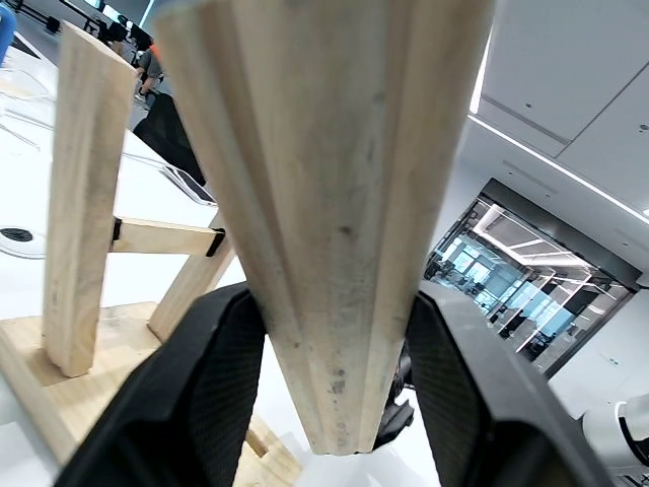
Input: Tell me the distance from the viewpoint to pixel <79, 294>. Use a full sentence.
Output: The depth of pixel <79, 294> is 0.195 m.
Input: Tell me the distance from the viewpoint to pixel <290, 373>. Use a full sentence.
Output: The depth of pixel <290, 373> is 0.103 m.
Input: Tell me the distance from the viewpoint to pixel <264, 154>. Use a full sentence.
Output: The depth of pixel <264, 154> is 0.053 m.
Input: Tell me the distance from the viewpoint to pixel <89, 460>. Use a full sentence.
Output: The depth of pixel <89, 460> is 0.045 m.
